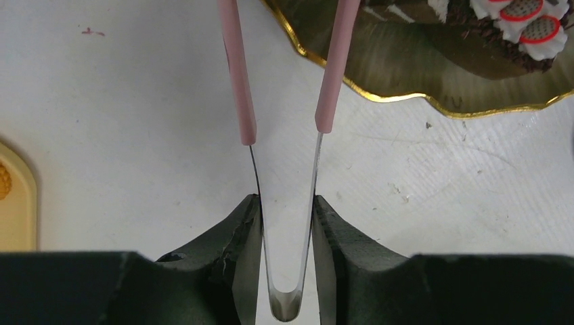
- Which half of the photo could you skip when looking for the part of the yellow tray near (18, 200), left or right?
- Right.
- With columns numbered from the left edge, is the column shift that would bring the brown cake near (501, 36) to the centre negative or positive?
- Negative.
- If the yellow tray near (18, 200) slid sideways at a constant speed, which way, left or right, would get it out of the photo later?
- Right.
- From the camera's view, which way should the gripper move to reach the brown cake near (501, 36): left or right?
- Right.
